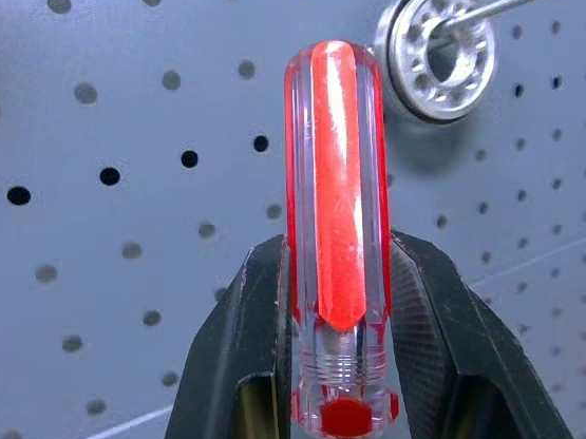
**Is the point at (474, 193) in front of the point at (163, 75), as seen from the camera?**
No.

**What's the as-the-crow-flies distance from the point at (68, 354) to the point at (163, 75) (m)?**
0.107 meters.

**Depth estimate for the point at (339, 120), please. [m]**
0.089 meters.

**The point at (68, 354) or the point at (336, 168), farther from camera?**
The point at (68, 354).

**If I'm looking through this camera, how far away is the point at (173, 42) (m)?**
0.142 meters.

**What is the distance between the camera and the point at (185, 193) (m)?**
0.155 meters.

